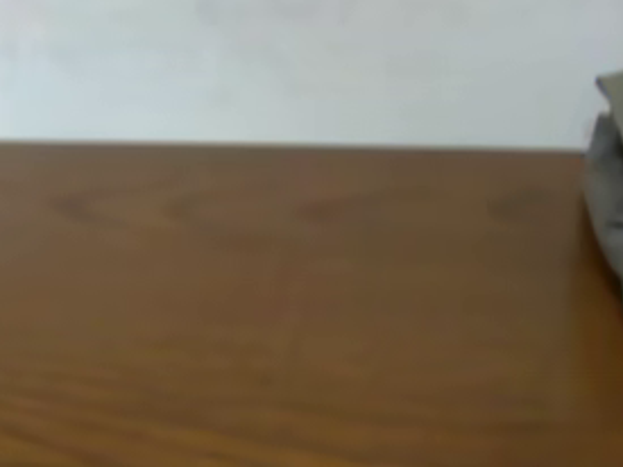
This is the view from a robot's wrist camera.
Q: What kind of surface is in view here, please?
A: A brown wood-grain surface
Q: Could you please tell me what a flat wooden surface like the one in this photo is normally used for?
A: It is normally used for placing and supporting things.
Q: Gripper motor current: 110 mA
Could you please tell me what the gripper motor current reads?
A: The gripper motor current reads 110 mA.
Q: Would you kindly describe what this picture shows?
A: The picture shows a blurry view of a mostly empty brown surface with a pale background behind it and part of a grey object at the right edge.
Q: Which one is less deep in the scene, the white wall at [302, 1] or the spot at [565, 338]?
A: The spot at [565, 338]
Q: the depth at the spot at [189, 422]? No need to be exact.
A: 37 centimetres
